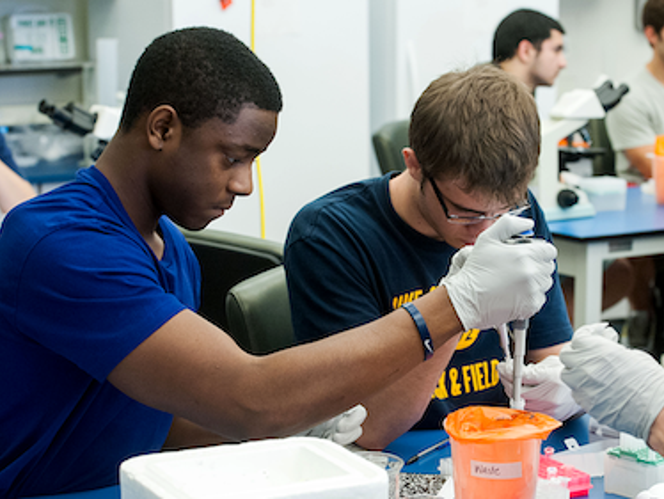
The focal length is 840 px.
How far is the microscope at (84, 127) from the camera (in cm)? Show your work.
Edges: (38, 109), (121, 110)
Actual size ≈ 29.3 cm
Size in the image = √((121 − 38)² + (110 − 109)²) = 83 px
Distance = focal length × actual size ÷ size in the image = 840 × 29.3 ÷ 83 = 296.5 cm
